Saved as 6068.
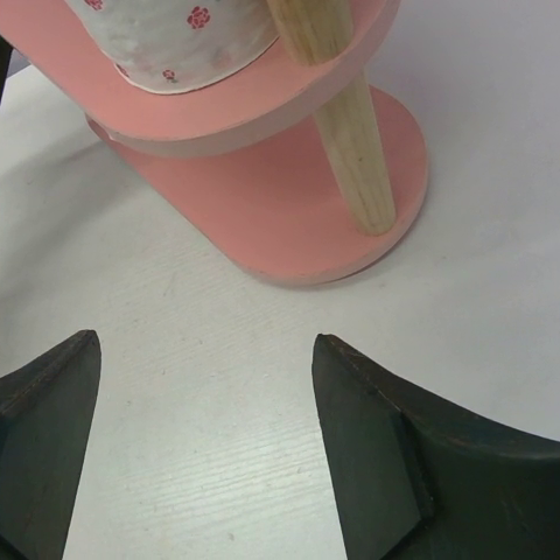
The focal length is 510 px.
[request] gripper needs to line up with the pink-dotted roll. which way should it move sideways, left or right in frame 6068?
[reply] left
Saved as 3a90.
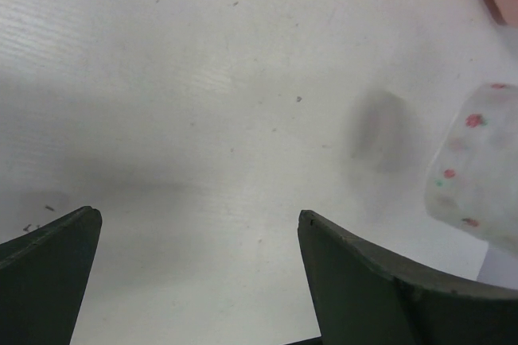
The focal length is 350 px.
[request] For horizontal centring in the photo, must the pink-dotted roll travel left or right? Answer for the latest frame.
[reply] left
